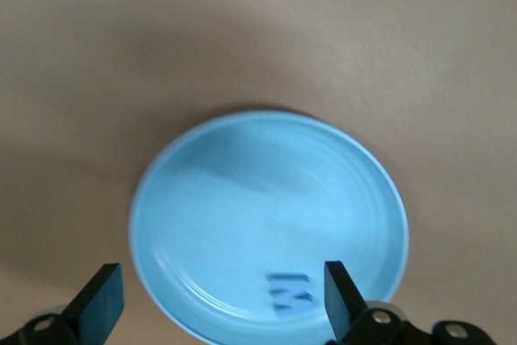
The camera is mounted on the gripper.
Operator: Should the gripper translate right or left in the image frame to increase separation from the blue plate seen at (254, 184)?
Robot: Left
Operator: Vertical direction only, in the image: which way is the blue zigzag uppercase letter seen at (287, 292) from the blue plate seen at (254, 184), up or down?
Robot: Down
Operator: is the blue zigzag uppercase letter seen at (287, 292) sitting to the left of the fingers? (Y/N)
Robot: N
